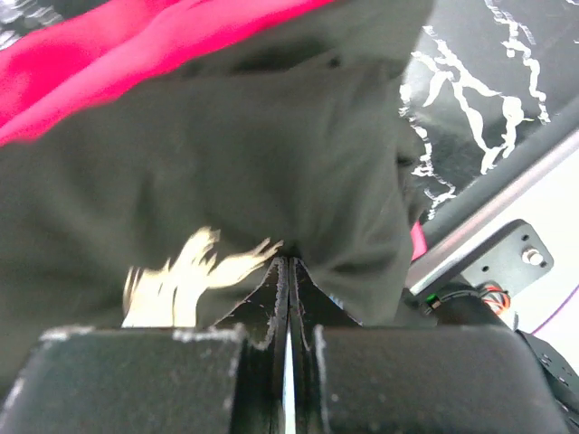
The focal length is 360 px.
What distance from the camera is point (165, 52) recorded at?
0.172 metres

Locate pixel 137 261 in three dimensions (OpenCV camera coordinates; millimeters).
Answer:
(-84, 22, 190)

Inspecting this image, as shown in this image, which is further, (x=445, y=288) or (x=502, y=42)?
(x=445, y=288)

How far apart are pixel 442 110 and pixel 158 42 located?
18.2 cm

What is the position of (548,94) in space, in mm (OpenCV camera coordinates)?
(180, -89, 247)

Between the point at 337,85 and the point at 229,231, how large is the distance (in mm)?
96

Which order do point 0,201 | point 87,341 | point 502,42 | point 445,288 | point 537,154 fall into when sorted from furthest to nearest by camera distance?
point 445,288, point 537,154, point 502,42, point 0,201, point 87,341

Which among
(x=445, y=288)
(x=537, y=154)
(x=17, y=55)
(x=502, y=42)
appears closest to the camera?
(x=17, y=55)

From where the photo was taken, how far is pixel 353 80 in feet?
0.609

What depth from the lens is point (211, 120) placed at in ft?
0.575

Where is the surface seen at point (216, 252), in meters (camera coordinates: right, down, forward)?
(-0.041, 0.017, 0.192)

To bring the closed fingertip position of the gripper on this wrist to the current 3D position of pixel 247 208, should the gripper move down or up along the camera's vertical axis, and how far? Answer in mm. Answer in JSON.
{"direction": "up", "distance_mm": 26}

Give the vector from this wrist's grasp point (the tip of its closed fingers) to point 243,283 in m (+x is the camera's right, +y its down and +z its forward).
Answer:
(-0.025, 0.014, 0.041)

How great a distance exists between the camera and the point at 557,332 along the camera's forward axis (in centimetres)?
36.0

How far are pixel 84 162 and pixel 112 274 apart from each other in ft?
0.197

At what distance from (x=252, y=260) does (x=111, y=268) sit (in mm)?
75

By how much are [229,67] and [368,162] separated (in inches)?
3.44

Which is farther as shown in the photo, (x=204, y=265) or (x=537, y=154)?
(x=537, y=154)

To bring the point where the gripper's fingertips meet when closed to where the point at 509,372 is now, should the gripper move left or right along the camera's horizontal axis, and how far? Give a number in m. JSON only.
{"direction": "right", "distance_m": 0.021}

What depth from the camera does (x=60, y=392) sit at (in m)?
0.031

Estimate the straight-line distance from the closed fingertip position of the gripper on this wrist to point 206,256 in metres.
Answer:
0.062

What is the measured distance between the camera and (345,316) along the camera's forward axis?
87 millimetres

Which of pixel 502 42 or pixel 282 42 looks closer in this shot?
pixel 282 42

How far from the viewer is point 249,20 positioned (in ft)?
0.562

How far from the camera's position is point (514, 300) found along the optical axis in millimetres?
328

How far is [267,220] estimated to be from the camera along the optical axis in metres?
0.187

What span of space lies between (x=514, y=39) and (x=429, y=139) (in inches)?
3.14
